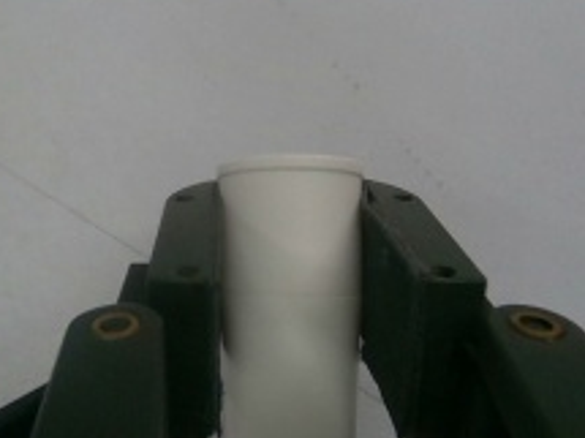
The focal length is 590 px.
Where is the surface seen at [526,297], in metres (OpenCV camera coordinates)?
(0.056, 0.019, 0.150)

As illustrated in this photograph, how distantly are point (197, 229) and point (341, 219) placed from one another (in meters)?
0.023

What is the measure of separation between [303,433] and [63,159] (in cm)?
10.2

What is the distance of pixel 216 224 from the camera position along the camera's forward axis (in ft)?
0.292

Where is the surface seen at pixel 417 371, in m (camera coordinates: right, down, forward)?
(0.016, 0.019, 0.077)

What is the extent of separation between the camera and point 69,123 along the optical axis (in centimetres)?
15.8

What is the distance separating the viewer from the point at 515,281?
0.151 metres

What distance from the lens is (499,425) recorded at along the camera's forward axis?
0.231ft

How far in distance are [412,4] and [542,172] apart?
60 millimetres

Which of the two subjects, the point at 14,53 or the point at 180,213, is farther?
the point at 14,53

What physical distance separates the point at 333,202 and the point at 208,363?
3.2cm

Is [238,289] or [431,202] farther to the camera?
[431,202]

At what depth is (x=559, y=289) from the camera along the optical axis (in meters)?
0.151

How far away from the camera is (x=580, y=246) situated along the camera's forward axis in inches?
6.09

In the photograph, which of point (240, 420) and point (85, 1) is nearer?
point (240, 420)

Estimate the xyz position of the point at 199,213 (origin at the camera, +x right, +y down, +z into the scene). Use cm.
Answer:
(-1.4, -0.1, 9.0)

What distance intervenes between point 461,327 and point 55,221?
0.111 metres

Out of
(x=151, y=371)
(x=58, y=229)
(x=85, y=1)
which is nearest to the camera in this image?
(x=151, y=371)

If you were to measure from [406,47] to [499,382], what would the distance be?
122mm

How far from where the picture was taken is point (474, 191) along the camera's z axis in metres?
0.157

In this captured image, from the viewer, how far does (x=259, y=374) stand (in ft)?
0.298

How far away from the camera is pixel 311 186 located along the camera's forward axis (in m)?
0.091

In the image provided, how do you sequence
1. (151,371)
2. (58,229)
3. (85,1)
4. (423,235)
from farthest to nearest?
1. (85,1)
2. (58,229)
3. (423,235)
4. (151,371)
